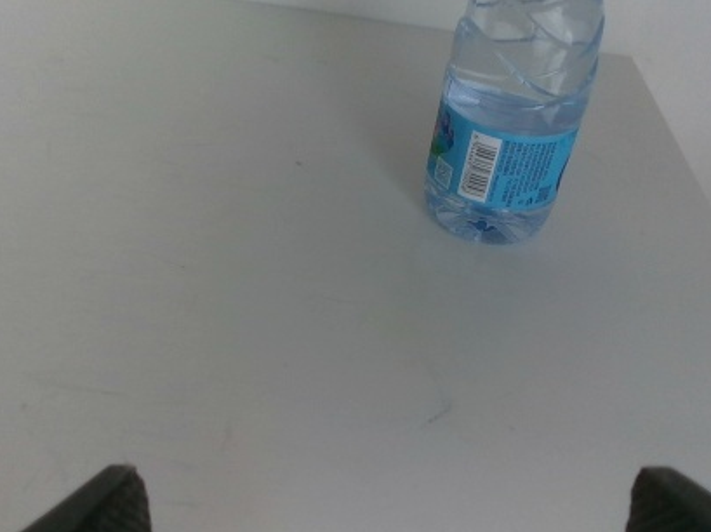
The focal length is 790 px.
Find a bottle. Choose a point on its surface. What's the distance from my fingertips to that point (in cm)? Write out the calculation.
Where the fingertips would meet: at (394, 517), depth ≈ 11.9 cm
Bottle: at (522, 65), depth ≈ 33.5 cm
Forward = object depth − fingertip depth = 33.5 − 11.9 = 21.6 cm
Right of the fingertips ≈ 6.6 cm
Down from the fingertips ≈ -13.4 cm
Straight-line distance = √(forward² + right² + down²) = √(21.6² + 6.6² + (-13.4)²) = 26.3 cm
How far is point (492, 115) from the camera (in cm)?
34.7
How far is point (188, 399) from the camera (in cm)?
29.5
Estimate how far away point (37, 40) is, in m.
0.489
